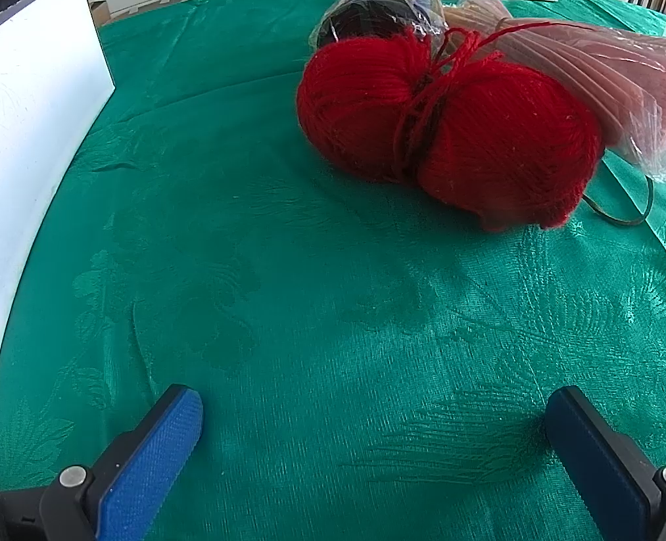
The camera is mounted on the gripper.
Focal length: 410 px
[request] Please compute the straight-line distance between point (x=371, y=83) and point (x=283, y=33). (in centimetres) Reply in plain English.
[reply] A straight line from point (x=371, y=83) to point (x=283, y=33) would be 19.9 cm long.
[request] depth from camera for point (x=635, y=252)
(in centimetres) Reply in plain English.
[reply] The distance between the lens and point (x=635, y=252) is 13.3 cm.
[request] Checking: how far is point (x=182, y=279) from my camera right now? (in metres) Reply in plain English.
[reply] Point (x=182, y=279) sits 0.143 m from the camera.
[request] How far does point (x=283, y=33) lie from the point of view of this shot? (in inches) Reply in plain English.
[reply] The range from the camera to point (x=283, y=33) is 10.8 in.
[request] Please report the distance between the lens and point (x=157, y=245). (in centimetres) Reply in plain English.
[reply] The z-distance from the camera to point (x=157, y=245) is 15.4 cm.
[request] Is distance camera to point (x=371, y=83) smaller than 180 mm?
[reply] yes
